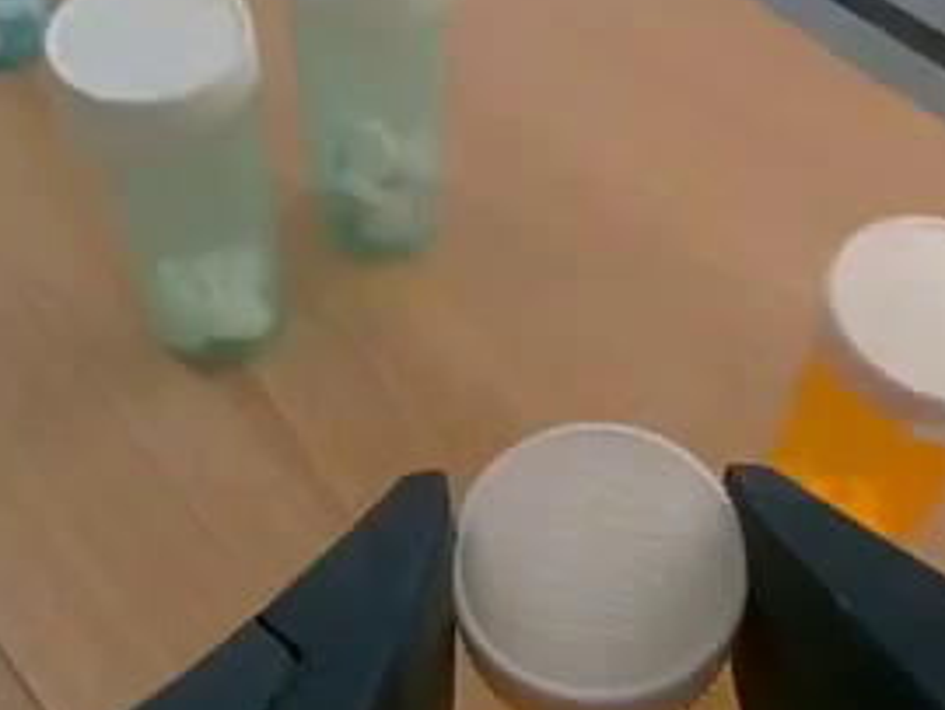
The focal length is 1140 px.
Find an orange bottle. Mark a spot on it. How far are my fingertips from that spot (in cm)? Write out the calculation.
Where the fingertips would meet: at (599, 518), depth ≈ 10.9 cm
Orange bottle: at (596, 610), depth ≈ 9.1 cm
Forward = object depth - fingertip depth = 9.1 - 10.9 = -1.8 cm
Right of the fingertips ≈ -0.2 cm
Down from the fingertips ≈ 0.4 cm
Distance = √(forward² + right² + down²) = √((-1.8)² + (-0.2)² + 0.4²) = 1.9 cm
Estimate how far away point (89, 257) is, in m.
0.201
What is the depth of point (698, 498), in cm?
9.7
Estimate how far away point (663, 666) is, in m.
0.088
